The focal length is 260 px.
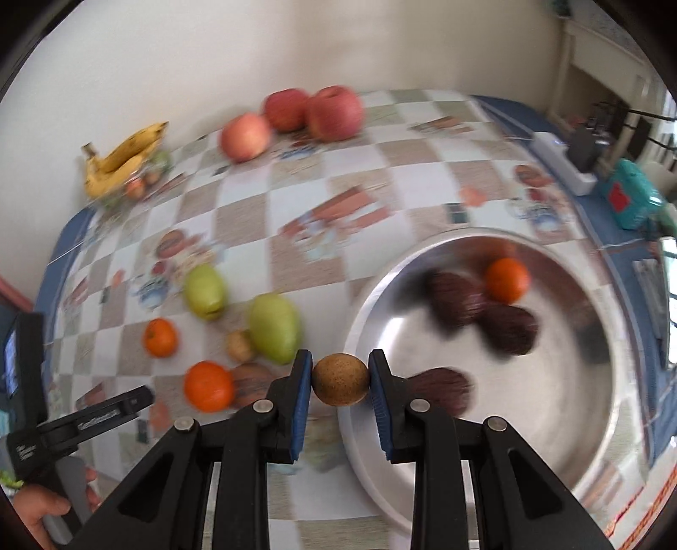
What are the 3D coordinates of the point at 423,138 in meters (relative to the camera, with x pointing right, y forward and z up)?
(0.112, 0.284, 0.200)

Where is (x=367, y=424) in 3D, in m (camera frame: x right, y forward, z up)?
(0.020, 0.150, -0.086)

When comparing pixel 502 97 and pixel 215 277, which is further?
pixel 502 97

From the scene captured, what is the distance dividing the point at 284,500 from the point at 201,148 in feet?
1.690

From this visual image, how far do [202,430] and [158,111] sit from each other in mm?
545

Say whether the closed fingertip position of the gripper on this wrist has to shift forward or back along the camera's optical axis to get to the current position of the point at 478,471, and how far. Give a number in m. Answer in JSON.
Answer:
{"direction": "back", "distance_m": 0.073}

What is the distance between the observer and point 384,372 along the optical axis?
10.0 cm

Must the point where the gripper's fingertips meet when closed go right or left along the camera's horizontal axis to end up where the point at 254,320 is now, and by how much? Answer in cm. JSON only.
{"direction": "left", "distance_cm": 5.8}

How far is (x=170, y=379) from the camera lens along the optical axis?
19.4 cm

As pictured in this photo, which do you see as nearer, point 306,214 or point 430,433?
point 430,433

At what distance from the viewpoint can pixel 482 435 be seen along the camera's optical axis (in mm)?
63

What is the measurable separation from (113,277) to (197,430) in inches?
13.41

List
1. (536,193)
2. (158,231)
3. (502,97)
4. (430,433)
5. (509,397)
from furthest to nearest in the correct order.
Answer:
(502,97) → (158,231) → (536,193) → (509,397) → (430,433)

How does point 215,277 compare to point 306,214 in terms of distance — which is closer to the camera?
point 215,277

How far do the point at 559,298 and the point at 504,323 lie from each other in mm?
77

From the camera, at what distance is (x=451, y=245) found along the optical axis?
183mm

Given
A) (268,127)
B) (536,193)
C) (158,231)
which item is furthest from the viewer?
(268,127)

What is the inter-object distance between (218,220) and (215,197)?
4.5cm

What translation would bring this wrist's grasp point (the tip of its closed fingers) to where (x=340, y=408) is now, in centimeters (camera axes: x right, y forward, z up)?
(0.1, 1.3, -3.3)

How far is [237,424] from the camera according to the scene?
0.067 m

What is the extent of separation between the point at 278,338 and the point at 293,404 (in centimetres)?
9.1

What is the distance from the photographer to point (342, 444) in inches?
6.21

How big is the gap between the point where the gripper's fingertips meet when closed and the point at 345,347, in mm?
28

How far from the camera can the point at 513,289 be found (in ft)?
0.531

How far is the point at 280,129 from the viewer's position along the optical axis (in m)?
0.328

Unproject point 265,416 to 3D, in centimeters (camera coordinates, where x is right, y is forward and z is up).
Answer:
(-2.2, 7.2, -3.9)

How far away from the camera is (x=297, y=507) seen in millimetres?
138
